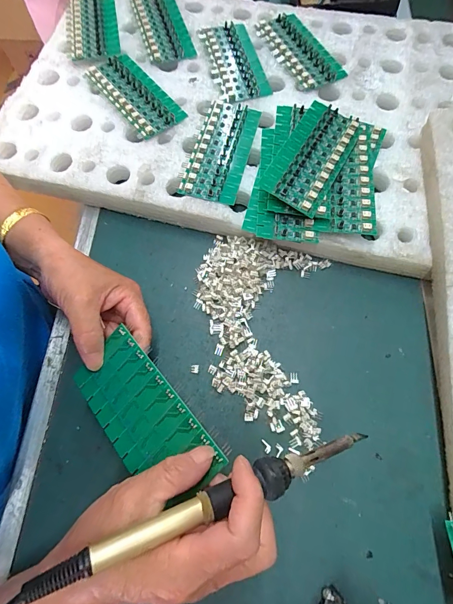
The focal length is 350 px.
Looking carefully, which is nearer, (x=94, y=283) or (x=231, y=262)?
(x=94, y=283)

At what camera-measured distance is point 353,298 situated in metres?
0.370

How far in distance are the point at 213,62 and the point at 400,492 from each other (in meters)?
0.520

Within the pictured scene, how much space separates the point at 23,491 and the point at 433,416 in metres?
0.373

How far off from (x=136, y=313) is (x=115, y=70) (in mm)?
337

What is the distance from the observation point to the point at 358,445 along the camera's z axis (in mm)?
319

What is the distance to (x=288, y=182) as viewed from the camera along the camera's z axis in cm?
33.6

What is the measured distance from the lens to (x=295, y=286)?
377mm

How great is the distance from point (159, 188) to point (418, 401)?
33.9cm

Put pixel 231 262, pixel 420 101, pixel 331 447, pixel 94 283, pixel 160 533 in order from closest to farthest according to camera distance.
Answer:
pixel 160 533
pixel 331 447
pixel 94 283
pixel 231 262
pixel 420 101

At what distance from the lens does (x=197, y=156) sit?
38.3 centimetres

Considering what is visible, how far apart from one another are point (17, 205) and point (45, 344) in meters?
0.137

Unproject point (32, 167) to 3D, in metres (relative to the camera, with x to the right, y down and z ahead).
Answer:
(-0.221, -0.154, 0.384)

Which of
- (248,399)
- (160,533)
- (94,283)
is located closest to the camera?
(160,533)

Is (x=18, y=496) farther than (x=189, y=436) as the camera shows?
Yes

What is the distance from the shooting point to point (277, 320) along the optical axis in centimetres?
36.3

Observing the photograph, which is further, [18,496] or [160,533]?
[18,496]

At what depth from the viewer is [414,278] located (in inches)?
14.69

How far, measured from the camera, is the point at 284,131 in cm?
37.7

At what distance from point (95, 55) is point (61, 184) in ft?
0.640

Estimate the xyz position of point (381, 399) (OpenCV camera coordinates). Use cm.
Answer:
(14.8, 9.3, 33.6)

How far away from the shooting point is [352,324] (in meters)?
0.360

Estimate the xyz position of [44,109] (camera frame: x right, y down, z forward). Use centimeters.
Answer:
(-22.5, -23.9, 41.7)
